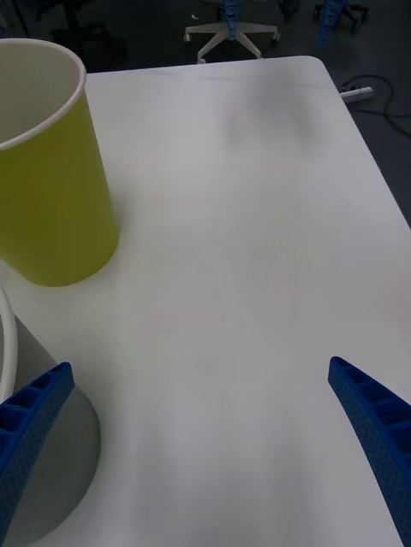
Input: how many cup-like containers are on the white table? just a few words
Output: Two containers
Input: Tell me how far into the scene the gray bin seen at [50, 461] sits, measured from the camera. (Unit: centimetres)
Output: 24 cm.
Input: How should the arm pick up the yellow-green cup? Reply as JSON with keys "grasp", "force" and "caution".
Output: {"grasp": "around the side wall, keeping it upright", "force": "light", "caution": "avoid bumping the gray container next to it"}
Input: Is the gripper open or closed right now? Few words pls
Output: Open
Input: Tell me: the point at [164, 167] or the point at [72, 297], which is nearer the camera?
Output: The point at [72, 297].
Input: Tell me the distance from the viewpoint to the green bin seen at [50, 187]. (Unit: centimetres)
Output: 32 cm.
